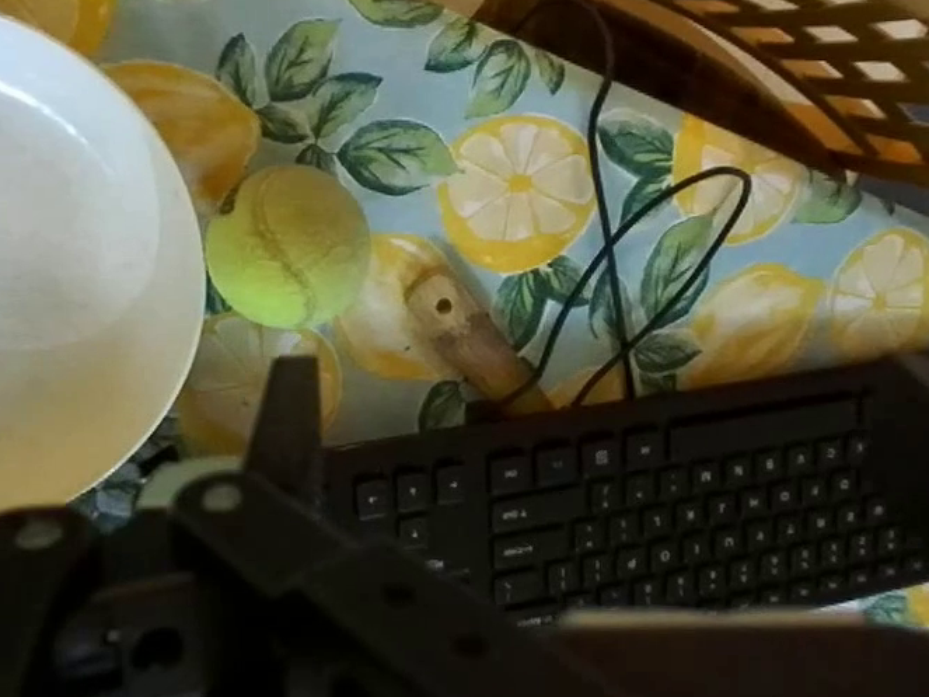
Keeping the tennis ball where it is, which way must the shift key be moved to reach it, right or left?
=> left
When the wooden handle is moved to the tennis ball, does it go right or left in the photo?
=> left
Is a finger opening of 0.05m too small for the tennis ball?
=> yep
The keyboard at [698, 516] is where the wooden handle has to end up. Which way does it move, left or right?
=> right
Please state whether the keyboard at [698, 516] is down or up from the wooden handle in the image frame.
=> down
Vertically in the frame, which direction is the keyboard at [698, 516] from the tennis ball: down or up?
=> down
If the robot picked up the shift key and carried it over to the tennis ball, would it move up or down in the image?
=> up
